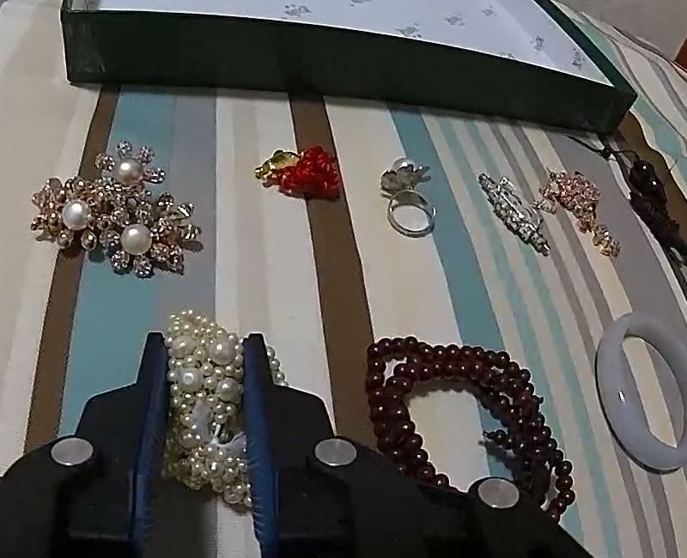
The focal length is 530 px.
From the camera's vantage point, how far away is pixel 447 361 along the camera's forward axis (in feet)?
0.527

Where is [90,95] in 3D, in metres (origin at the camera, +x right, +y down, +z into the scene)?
(-0.101, -0.075, 0.188)

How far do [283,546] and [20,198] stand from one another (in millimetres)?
146

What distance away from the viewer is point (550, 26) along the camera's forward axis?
1.158 ft

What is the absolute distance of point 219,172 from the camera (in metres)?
0.186

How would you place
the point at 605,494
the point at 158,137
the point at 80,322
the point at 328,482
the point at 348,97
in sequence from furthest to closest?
1. the point at 348,97
2. the point at 158,137
3. the point at 605,494
4. the point at 80,322
5. the point at 328,482

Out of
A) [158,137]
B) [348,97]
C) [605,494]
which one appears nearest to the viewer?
[605,494]

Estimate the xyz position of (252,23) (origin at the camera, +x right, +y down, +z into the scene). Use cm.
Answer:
(-3.3, -10.1, 19.1)

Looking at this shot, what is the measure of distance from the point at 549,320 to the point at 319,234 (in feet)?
0.320

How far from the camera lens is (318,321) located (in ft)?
0.537

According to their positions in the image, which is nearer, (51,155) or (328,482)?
(328,482)

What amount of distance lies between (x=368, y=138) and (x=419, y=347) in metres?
0.104

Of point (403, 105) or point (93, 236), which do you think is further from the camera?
point (403, 105)

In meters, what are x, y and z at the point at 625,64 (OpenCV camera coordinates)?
(0.284, -0.187, 0.427)

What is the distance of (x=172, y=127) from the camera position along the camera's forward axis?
19.3 centimetres

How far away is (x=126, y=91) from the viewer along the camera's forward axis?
197 millimetres

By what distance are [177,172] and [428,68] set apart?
13.1 centimetres

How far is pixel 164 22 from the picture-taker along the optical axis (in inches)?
7.08

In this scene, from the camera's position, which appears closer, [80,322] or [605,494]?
[80,322]

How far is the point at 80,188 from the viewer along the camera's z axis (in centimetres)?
14.6

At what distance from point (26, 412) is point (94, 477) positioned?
0.068 metres

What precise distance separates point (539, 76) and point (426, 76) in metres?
0.070

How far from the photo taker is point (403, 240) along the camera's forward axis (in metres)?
0.196
